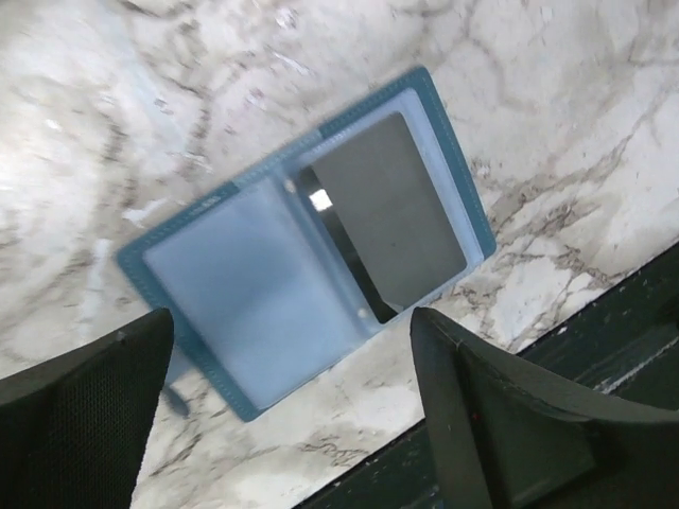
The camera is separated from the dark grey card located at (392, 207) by 21.1 centimetres.
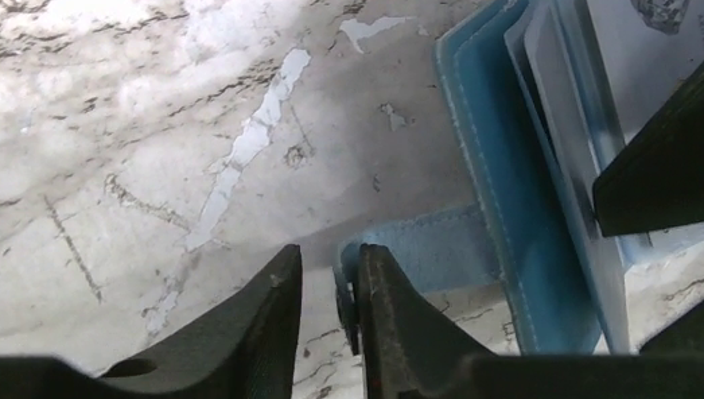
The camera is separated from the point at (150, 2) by 14.6 centimetres.
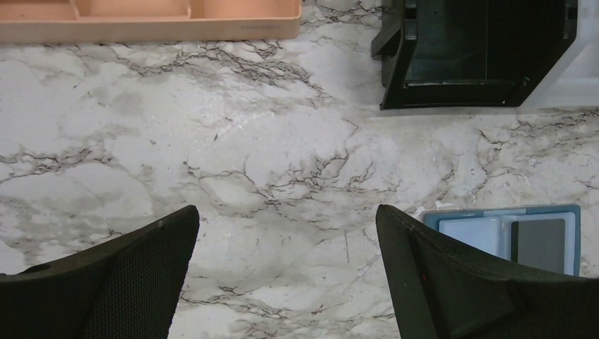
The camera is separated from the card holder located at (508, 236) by 28.9 centimetres.
